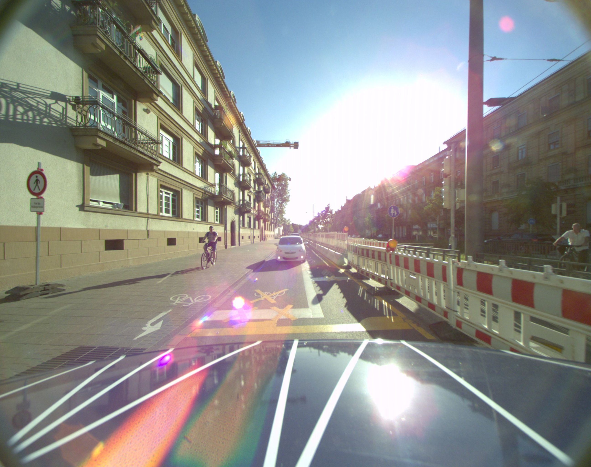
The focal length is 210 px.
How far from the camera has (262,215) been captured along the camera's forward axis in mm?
35989

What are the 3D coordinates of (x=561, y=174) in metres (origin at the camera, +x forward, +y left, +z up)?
(22.68, -28.89, 6.71)

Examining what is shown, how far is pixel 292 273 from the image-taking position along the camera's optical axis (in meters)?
8.87

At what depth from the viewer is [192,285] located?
6.58m

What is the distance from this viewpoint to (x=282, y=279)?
25.0 feet

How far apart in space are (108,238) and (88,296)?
3.53 m

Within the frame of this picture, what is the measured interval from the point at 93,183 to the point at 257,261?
25.4 ft

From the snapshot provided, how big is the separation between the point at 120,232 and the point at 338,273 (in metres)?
8.92

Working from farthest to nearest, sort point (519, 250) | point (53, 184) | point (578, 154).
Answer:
1. point (578, 154)
2. point (519, 250)
3. point (53, 184)

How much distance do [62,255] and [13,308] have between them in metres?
2.54

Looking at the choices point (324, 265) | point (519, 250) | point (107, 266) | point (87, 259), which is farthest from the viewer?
point (519, 250)

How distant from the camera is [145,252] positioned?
968 cm

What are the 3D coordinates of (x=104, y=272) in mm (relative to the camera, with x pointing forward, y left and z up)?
(7592, 7041, -1326)

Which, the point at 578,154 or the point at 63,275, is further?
the point at 578,154

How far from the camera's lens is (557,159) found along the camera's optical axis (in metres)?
23.0

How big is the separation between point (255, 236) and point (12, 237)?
29124mm

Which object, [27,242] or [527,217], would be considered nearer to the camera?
[27,242]

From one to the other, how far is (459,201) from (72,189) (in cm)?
1259

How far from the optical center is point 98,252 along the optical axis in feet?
24.3

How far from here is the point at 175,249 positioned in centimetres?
1206

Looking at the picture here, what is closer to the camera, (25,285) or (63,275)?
(25,285)

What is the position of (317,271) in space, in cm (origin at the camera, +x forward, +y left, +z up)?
(898, -93, -155)

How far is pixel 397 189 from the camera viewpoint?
6047 cm
